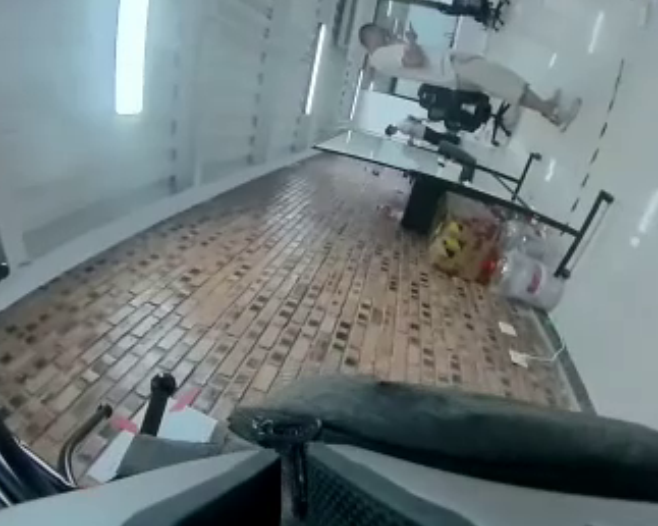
In this photo, of the point at 163,233 and the point at 337,208, the more distant one is the point at 337,208.
The extra depth of the point at 498,333 over the point at 371,365 is 1.4 ft.
For the point at 308,117 versus the point at 27,92, the deeper object is the point at 308,117.
The camera is separated from the point at 31,221 by 3.5 ft.
